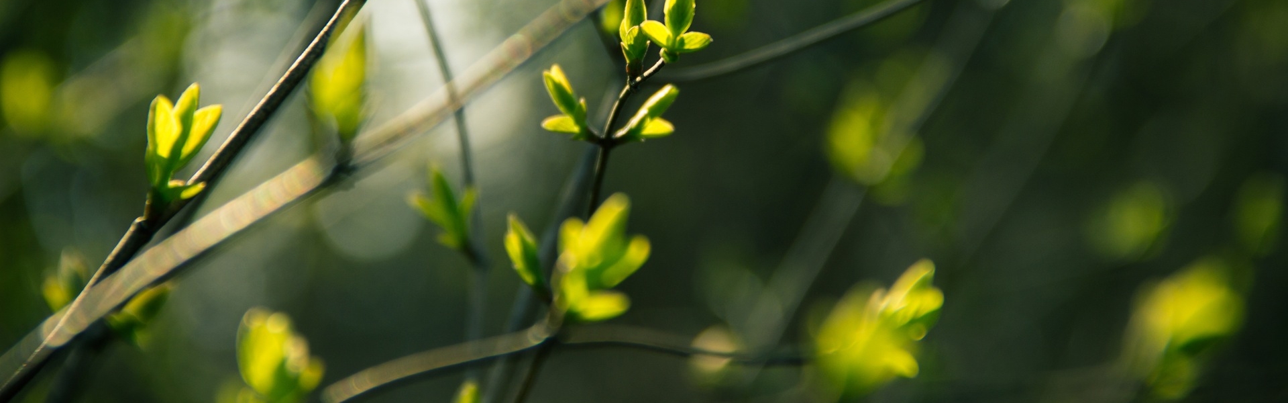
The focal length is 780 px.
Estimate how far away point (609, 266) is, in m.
0.192
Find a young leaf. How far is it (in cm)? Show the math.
Position in the image: (341, 83)
Edges: (340, 140), (349, 25)
Apparent span = √((349 - 340)² + (140 - 25)²) = 115 px
True span ≈ 3.0 cm
Distance = focal length × true span / apparent span = 780 × 3.0 / 115 = 20.3 cm
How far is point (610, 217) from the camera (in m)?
0.189
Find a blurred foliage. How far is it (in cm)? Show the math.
Position in the image: (598, 262)
Edges: (579, 320), (620, 194)
Apparent span = √((620 - 579)² + (320 - 194)²) = 133 px
True span ≈ 3.2 cm
Distance = focal length × true span / apparent span = 780 × 3.2 / 133 = 18.8 cm
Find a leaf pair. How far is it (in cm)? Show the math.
Position in the image: (117, 319)
Edges: (48, 275), (153, 318)
Apparent span = √((153 - 48)² + (318 - 275)²) = 113 px
True span ≈ 3.0 cm
Distance = focal length × true span / apparent span = 780 × 3.0 / 113 = 20.7 cm
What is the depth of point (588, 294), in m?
0.192
